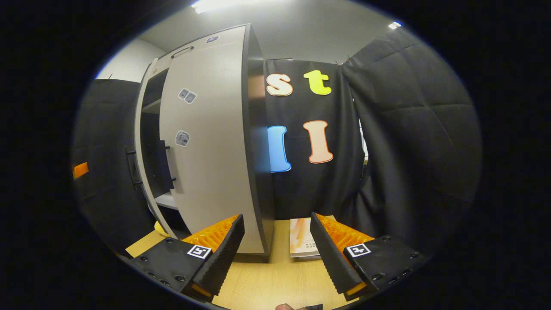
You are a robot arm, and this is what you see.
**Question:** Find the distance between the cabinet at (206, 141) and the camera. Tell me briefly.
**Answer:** 11.9in from the camera.

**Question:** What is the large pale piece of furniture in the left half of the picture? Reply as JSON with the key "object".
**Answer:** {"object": "cabinet"}

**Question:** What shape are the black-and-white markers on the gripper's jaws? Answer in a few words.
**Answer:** Square

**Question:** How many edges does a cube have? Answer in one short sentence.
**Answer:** A cube has twelve edges.

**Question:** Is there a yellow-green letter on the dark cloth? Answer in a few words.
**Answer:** Yes, there is.

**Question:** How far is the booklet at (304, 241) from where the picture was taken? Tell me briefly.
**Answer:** Its depth is about 18.6in.

